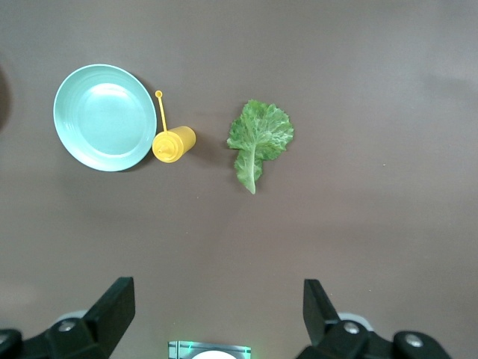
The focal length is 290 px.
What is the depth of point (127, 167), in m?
0.564
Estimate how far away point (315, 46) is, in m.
0.525
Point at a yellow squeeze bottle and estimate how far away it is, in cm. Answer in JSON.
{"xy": [173, 144], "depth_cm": 42.5}
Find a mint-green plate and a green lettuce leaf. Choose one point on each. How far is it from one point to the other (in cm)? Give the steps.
Mint-green plate: pixel (105, 117), depth ≈ 56.3 cm
Green lettuce leaf: pixel (258, 143), depth ≈ 54.9 cm
Offset across the image ≈ 30.2 cm
Depth offset = 56.3 - 54.9 = 1.4 cm
Distance = √(offset across the image² + depth offset²) = √(30.2² + 1.4²) = 30.2 cm
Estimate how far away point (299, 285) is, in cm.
63.8
